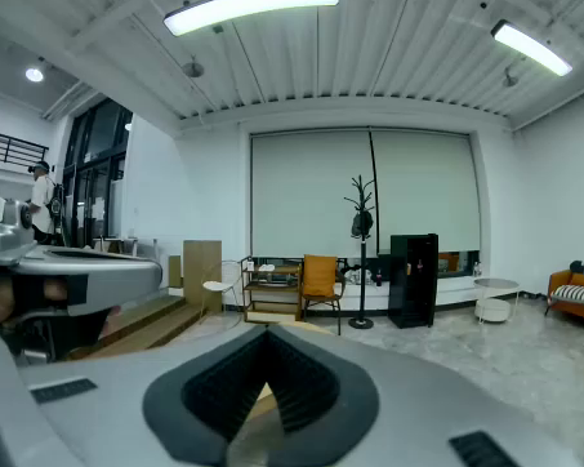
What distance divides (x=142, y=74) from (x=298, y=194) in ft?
8.07

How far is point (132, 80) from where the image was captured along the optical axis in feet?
4.67

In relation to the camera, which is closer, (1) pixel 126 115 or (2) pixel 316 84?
(2) pixel 316 84

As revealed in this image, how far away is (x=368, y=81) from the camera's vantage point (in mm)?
2014

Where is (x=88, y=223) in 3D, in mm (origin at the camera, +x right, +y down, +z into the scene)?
(-4758, -208, 3152)

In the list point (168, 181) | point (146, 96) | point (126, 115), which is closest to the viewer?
point (146, 96)

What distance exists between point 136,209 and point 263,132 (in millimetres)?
2516

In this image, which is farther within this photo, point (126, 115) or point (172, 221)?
point (126, 115)

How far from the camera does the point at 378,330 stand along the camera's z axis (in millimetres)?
2036

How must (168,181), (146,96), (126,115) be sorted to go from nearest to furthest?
(146,96) → (168,181) → (126,115)

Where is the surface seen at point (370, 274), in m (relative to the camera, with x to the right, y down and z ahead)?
(1.058, 0.542, 2.546)

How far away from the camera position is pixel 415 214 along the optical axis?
2506 millimetres

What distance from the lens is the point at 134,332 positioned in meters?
1.49

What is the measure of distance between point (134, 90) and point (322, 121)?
2458mm

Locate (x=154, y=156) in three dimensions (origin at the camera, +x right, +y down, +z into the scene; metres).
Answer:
(-2.283, -1.299, 2.645)

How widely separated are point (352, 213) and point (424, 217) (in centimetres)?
104.1

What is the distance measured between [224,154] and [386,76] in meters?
2.33

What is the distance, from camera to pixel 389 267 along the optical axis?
2369 millimetres

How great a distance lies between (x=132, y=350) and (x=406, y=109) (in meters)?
4.10

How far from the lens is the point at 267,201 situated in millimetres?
2702

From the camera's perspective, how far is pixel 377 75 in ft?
6.05

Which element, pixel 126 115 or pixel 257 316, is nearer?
pixel 257 316

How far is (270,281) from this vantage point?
8.703 feet
